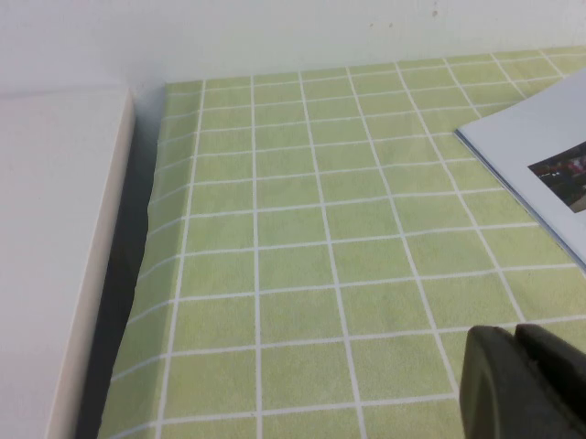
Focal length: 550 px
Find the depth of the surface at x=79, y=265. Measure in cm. 39.0 cm
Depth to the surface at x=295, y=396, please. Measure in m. 0.287 m
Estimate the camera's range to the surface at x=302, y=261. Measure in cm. 36.2 cm
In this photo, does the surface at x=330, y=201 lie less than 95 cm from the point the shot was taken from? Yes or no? yes
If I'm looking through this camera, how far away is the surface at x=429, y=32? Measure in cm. 56.4 cm
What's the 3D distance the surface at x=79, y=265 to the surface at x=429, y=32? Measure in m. 0.406 m
